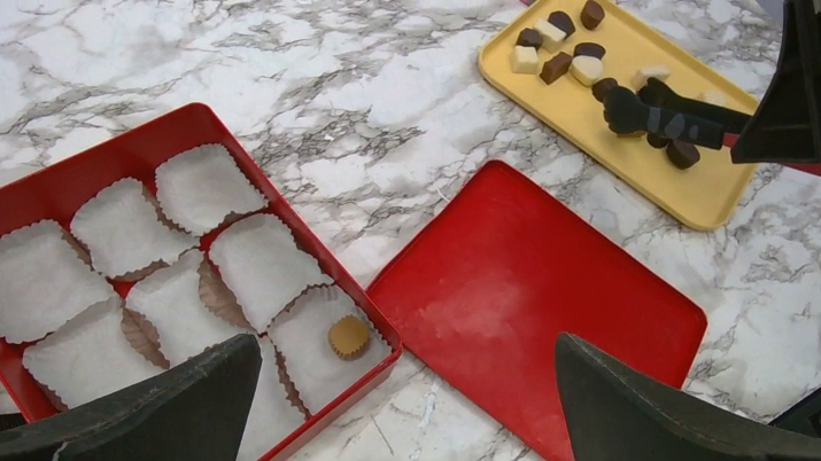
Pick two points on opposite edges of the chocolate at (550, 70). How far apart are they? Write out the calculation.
True size ≈ 4.0 cm
Endpoints: (540, 78), (571, 56)
Size in the image = √((571 - 540)² + (78 - 56)²) = 38 px
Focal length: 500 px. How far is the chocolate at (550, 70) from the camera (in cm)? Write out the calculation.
Distance from the camera = focal length × true size / size in the image = 500 × 4.0 / 38 = 52.6 cm
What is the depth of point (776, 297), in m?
0.48
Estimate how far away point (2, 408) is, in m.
0.32
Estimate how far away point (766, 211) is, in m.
0.52
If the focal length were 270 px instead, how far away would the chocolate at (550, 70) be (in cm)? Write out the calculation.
Distance from the camera = focal length × true size / size in the image = 270 × 4.0 / 38 = 28.4 cm
